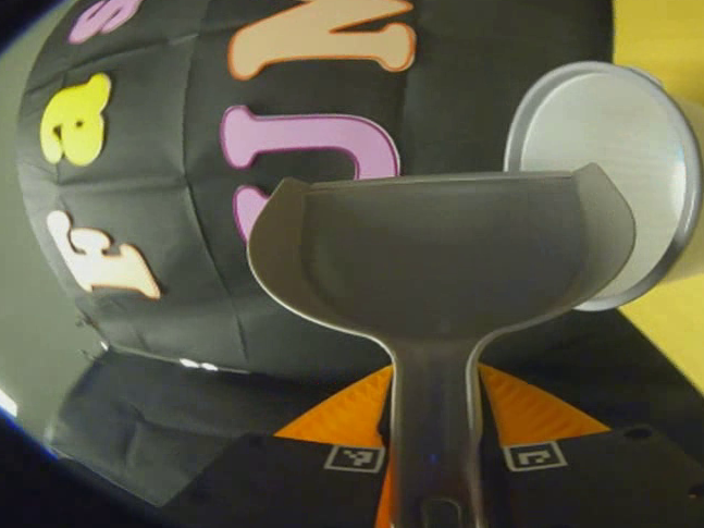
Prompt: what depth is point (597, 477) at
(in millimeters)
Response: 48 millimeters

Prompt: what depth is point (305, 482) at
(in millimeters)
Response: 63 millimeters

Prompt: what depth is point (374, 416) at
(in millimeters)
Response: 97 millimeters

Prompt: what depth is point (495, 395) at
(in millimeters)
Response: 100 millimeters

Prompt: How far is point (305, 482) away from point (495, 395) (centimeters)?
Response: 6.9 centimeters

